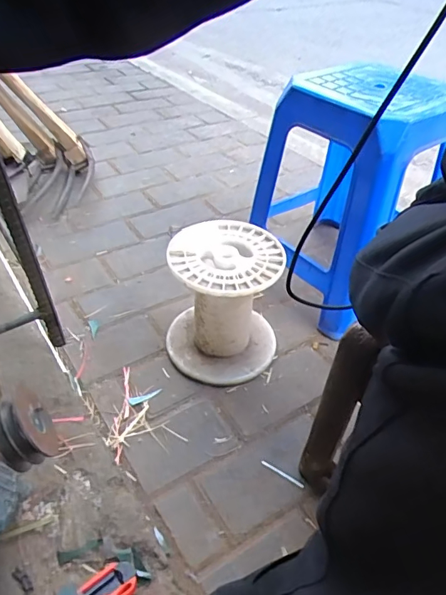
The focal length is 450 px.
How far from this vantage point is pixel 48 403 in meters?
0.61

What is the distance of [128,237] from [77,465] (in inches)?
31.58

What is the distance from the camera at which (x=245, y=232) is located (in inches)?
33.09

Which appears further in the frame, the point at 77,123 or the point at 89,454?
the point at 77,123

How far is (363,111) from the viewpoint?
2.514 ft

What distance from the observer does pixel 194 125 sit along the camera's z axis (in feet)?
6.48

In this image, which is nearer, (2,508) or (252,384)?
(2,508)

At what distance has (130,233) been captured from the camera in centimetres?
127.3

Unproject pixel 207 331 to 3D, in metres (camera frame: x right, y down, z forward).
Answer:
(-0.030, 0.064, 0.852)

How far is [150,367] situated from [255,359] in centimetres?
20.6

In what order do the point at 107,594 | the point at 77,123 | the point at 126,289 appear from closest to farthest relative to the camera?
the point at 107,594 → the point at 126,289 → the point at 77,123

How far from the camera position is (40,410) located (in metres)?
0.46

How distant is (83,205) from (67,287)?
39.8 centimetres

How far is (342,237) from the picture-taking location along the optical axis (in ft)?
2.79

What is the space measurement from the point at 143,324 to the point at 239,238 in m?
0.31

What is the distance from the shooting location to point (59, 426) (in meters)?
0.58

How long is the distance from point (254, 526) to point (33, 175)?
4.218ft

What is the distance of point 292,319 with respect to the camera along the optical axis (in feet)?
3.32

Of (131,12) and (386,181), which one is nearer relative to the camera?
(131,12)

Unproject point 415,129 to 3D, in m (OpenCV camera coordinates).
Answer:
(0.312, -0.271, 0.735)

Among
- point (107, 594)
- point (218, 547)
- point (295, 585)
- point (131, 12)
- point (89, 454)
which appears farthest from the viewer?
point (218, 547)

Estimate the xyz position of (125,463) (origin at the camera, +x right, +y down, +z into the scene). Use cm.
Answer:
(-15.9, 27.2, 74.3)

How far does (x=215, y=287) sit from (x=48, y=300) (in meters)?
0.25
